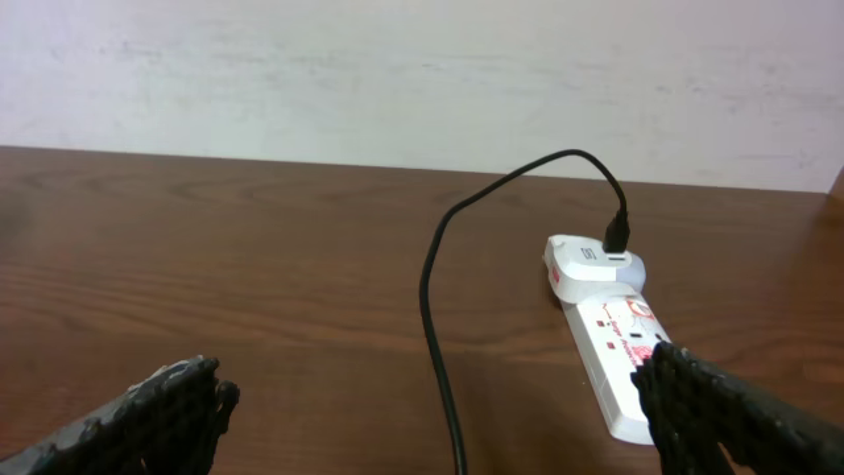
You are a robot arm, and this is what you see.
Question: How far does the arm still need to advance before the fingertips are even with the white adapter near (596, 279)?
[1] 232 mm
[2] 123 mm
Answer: 1

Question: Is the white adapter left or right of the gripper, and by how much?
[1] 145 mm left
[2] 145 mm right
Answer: 2

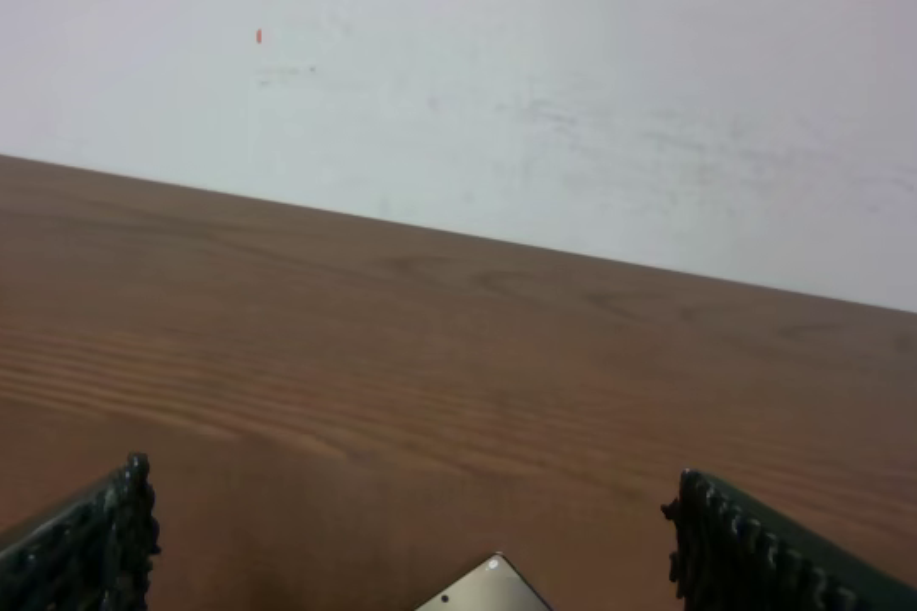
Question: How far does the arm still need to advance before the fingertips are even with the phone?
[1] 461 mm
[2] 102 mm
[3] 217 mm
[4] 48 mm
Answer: 2

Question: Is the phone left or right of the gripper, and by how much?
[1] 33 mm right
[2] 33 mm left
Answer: 1

